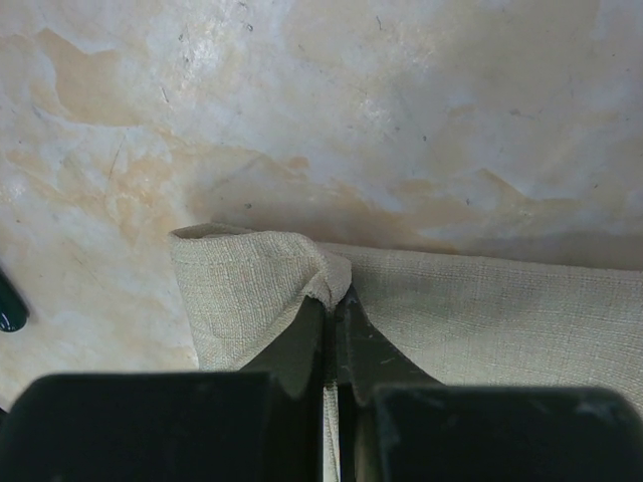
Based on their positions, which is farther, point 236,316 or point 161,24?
point 236,316

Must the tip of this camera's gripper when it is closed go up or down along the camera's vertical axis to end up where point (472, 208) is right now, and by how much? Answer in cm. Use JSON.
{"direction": "up", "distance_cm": 2.9}

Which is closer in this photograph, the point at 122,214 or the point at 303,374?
the point at 303,374

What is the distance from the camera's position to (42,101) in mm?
160

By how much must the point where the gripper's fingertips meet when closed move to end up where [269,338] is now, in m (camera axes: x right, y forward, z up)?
(-0.023, 0.009, -0.016)

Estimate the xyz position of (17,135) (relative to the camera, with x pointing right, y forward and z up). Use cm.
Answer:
(-11.8, 17.1, 4.1)

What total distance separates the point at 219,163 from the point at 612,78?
0.117m

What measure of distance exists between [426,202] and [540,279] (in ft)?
0.138

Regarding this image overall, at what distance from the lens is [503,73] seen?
0.112 m

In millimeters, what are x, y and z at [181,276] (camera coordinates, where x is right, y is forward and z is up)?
(-51, 158, -13)

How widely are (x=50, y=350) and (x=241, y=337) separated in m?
0.139

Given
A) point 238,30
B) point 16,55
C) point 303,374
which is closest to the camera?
point 303,374

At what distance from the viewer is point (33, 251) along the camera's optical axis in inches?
7.89

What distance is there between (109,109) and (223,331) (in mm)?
89

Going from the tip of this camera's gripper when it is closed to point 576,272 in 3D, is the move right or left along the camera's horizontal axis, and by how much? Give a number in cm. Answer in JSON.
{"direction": "right", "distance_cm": 7.2}

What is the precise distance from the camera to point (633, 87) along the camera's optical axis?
104 millimetres

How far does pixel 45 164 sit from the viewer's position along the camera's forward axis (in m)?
0.174

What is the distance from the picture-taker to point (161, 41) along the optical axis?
13.6 centimetres

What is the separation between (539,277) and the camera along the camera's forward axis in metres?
0.130

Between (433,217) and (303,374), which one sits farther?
(433,217)

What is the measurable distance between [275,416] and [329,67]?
0.109 meters

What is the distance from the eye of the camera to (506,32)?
0.351ft

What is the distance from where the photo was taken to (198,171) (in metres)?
0.154

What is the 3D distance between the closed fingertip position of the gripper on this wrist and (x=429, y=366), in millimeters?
44

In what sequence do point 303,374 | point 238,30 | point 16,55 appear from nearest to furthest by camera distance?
point 303,374 → point 238,30 → point 16,55

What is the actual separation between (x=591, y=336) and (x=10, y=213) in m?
0.233

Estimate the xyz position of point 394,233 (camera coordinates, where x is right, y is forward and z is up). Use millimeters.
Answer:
(24, 142, 2)
